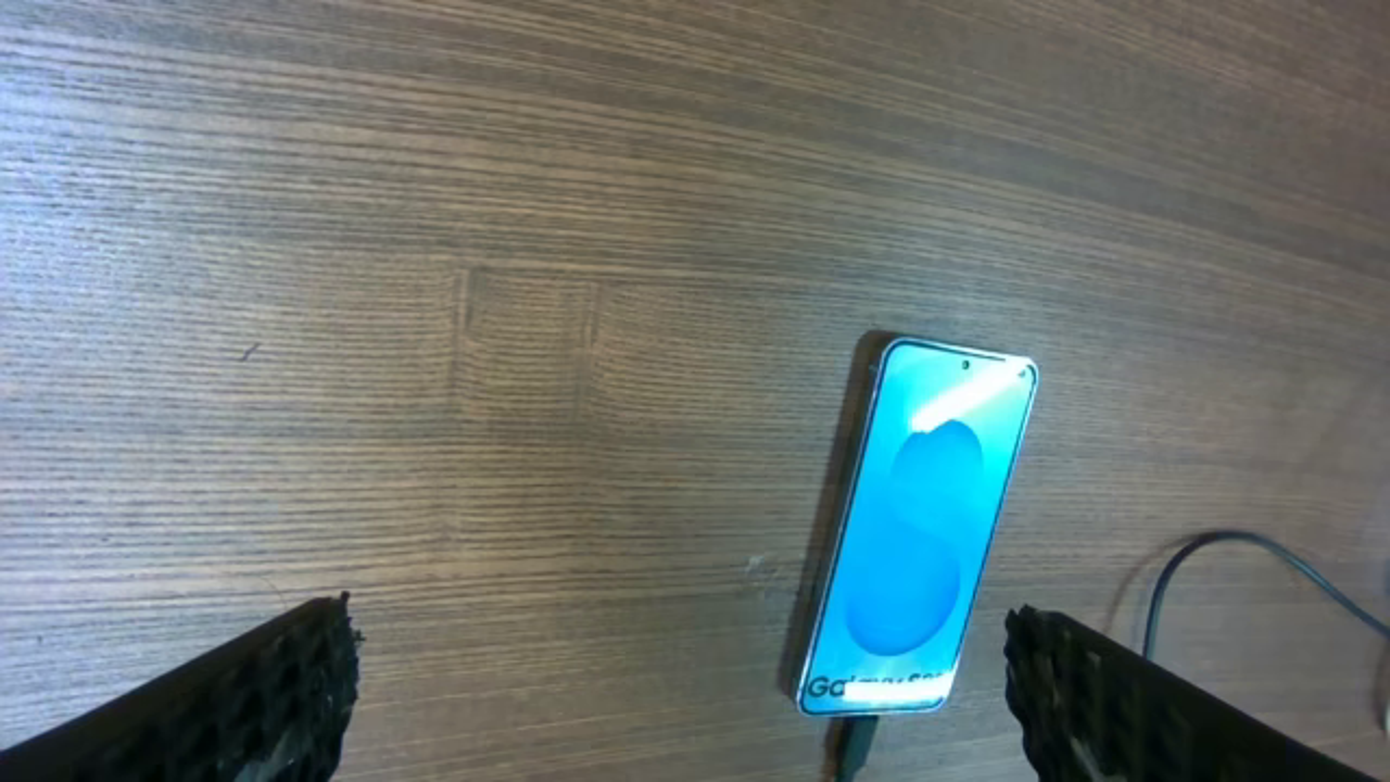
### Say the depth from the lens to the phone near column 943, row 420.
25.3 cm

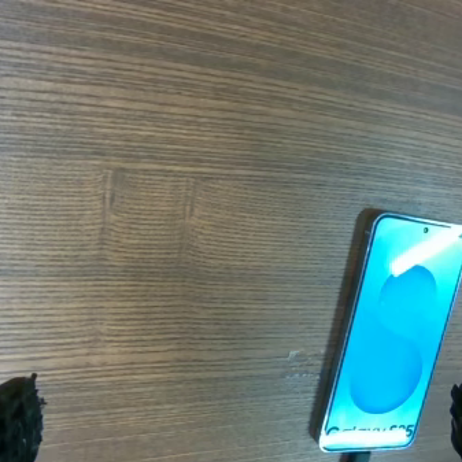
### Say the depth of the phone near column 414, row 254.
25.2 cm

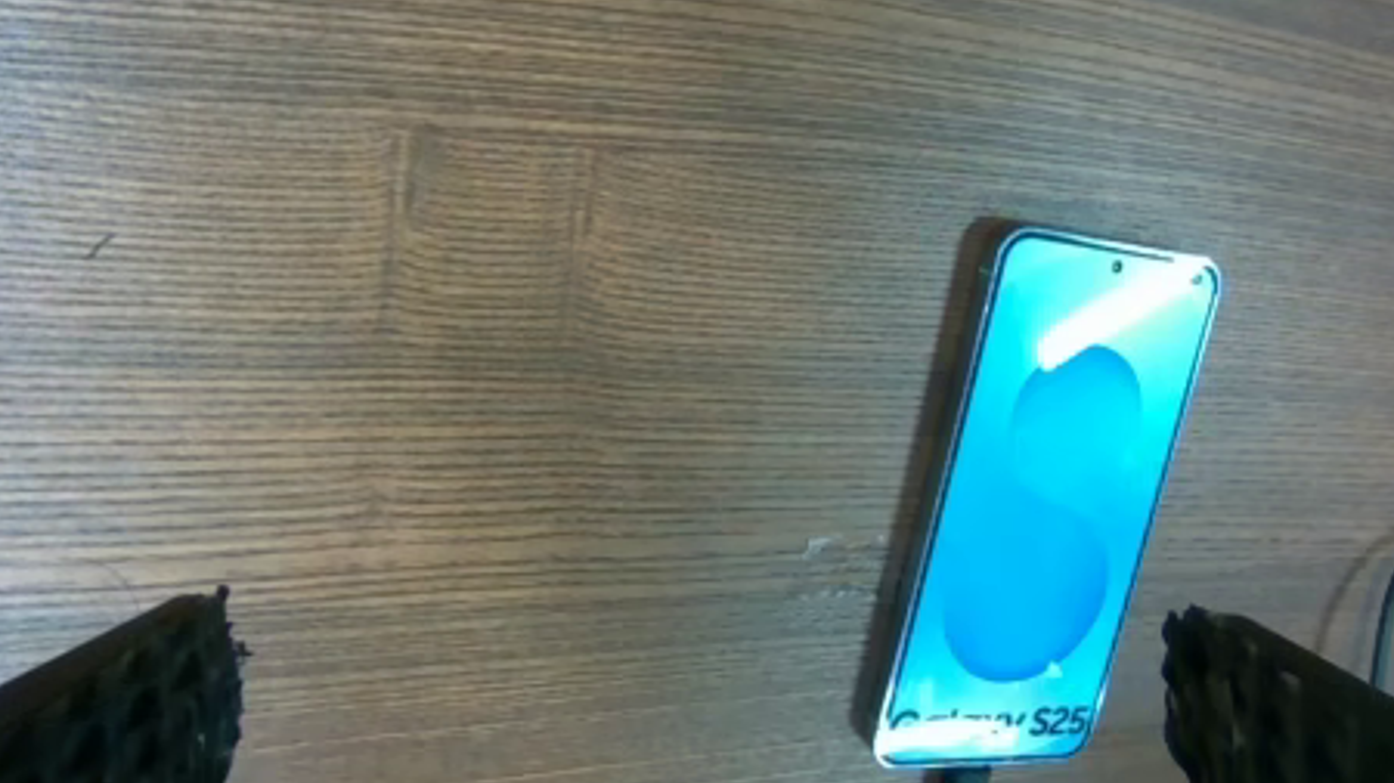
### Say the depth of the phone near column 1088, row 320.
25.1 cm

